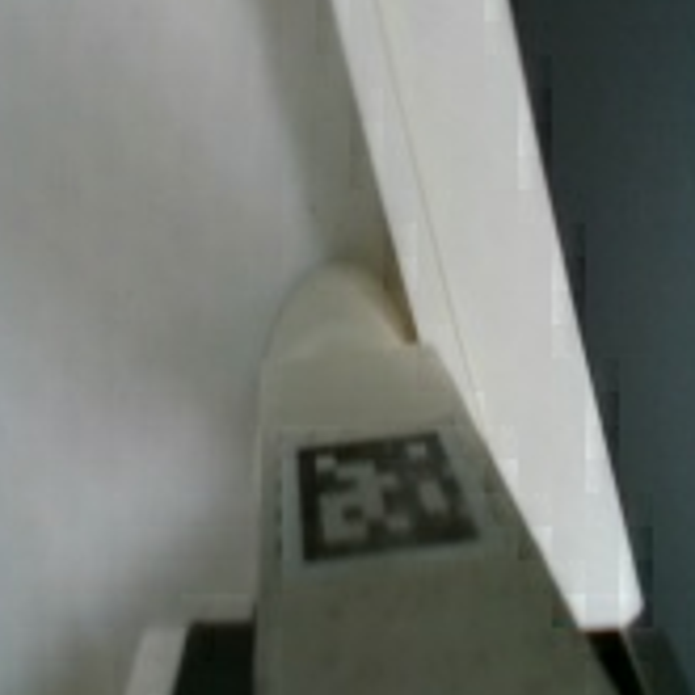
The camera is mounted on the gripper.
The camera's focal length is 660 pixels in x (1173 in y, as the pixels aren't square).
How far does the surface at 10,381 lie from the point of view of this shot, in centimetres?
14.6 centimetres
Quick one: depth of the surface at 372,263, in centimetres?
14.5 centimetres
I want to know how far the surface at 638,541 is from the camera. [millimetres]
164 millimetres
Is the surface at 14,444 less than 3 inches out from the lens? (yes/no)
No
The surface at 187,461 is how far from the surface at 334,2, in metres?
0.071 metres
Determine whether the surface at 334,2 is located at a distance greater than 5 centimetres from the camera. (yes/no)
Yes
